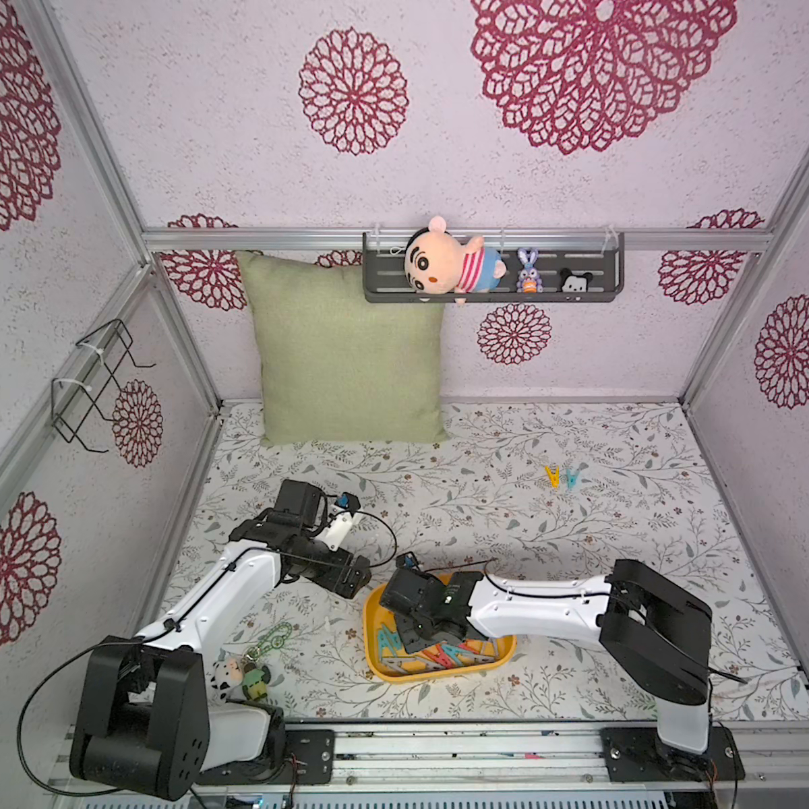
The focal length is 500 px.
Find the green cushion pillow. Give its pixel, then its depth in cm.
(383, 358), 100.1 cm
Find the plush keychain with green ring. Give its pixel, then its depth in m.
(243, 669), 0.824 m
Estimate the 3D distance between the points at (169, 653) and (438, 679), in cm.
50.2
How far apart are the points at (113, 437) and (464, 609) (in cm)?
71.5
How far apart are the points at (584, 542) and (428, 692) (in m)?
0.413
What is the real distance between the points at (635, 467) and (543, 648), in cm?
47.3
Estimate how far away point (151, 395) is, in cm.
102.4
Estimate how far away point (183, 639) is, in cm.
45.4
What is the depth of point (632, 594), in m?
0.527
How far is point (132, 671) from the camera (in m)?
0.459
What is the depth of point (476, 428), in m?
1.196
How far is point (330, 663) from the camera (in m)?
0.847
